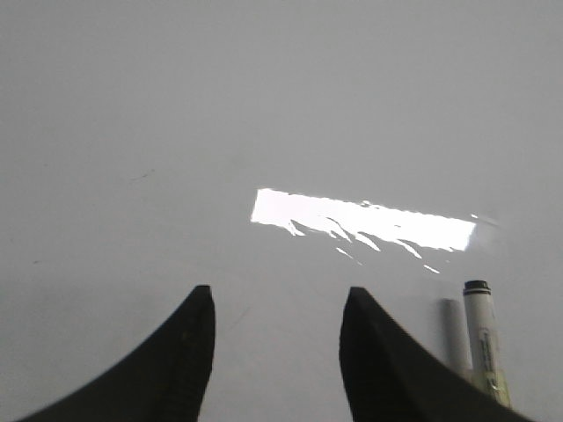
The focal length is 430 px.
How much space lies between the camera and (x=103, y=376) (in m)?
0.069

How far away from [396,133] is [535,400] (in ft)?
0.626

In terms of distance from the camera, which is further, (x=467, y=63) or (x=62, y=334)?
(x=467, y=63)

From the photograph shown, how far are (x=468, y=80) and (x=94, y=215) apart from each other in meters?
0.302

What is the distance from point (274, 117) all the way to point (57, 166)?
0.454 feet

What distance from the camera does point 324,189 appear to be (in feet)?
0.940

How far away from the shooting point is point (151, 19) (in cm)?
30.9

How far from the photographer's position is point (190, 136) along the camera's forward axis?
0.279m

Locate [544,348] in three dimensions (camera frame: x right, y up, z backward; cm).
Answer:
(16.7, -9.8, -27.8)

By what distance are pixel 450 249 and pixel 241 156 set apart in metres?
0.152

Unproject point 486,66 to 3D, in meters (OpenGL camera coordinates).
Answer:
(0.174, 0.108, -0.372)

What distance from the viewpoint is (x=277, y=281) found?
0.254 m

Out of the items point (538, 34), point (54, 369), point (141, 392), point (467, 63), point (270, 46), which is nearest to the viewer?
point (141, 392)

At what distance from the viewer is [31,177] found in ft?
0.805

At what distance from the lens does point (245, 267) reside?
9.95 inches

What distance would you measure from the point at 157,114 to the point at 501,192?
250 millimetres

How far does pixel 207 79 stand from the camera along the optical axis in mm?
300

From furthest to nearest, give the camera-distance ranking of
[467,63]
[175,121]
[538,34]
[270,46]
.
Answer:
[538,34], [467,63], [270,46], [175,121]

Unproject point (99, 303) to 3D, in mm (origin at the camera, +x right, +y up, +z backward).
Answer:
(-95, -57, -227)

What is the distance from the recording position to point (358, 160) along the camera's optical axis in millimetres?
302

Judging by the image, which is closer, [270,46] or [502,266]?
[502,266]

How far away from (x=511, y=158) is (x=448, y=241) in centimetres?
9.8

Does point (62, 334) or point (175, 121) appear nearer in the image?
point (62, 334)
